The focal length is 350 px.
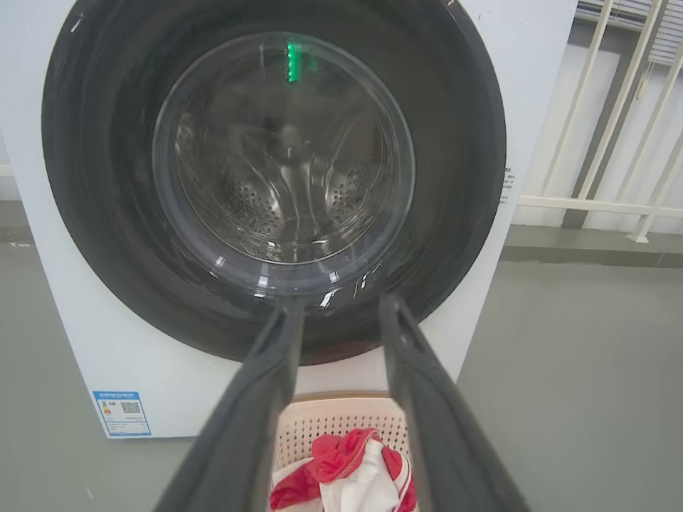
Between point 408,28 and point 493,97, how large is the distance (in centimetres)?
10.9

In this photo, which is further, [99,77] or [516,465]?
[516,465]

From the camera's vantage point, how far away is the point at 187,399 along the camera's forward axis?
21.46 inches

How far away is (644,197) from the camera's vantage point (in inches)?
61.06

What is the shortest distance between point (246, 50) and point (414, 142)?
0.199 metres

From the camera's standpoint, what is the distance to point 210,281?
0.448 meters

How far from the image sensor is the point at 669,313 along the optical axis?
1100mm

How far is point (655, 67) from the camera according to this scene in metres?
1.260

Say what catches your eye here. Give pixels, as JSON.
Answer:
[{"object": "glass", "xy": [284, 164]}]

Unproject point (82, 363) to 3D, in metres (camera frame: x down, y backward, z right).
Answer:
(0.155, -0.491, -0.371)

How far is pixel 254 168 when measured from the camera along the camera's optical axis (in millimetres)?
434

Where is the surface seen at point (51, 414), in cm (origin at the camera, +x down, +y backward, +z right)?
(29.4, -62.5, -53.7)

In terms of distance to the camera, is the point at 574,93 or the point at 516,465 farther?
the point at 574,93

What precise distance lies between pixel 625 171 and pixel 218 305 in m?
1.832

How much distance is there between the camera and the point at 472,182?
394 millimetres

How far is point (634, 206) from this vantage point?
152.5 centimetres

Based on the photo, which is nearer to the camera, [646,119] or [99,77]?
[99,77]

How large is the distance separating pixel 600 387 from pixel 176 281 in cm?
92.7
